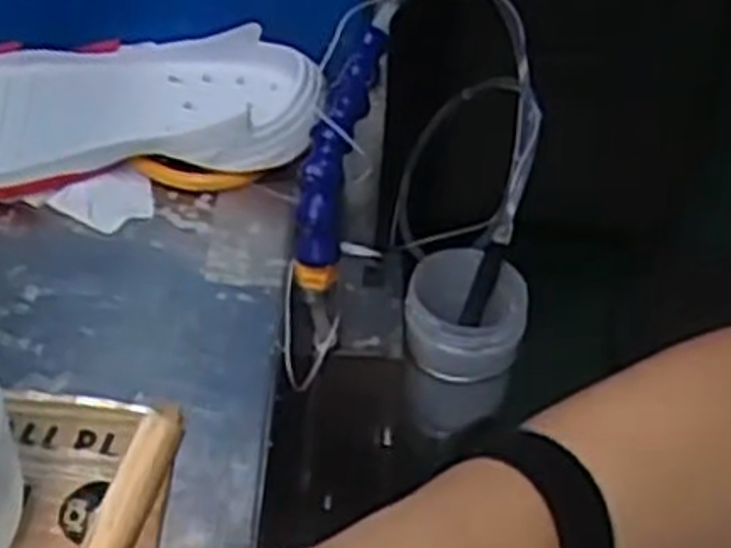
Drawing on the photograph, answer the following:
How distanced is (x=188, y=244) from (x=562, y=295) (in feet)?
3.364

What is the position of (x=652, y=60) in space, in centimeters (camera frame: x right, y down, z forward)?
(33.9, -25.3, 128.3)

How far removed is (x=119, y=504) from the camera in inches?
9.02

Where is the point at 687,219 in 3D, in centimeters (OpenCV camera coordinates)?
(44.8, -7.8, 153.5)

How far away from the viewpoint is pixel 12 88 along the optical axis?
0.675m

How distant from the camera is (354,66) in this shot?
1.952ft

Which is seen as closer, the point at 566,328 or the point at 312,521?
the point at 312,521

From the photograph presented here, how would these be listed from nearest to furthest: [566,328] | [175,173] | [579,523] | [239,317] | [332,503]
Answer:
[579,523]
[239,317]
[175,173]
[332,503]
[566,328]

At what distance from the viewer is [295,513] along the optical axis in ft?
2.499

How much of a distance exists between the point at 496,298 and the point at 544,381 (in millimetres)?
944

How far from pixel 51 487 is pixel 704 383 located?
282 mm

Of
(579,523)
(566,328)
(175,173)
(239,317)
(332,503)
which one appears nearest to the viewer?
(579,523)

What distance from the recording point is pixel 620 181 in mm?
1462

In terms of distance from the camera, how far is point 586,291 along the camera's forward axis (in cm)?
158.7

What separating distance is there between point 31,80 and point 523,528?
475mm

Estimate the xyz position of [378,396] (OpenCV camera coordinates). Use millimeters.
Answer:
(8, 76, 697)

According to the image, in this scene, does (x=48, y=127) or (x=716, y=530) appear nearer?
(x=716, y=530)

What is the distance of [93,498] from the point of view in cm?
49.6

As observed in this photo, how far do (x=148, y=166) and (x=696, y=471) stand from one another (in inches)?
15.68

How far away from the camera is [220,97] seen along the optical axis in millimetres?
668

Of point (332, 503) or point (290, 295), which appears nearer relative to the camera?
point (290, 295)

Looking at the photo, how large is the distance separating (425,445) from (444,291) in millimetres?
99

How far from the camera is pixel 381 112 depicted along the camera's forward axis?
2.485 ft
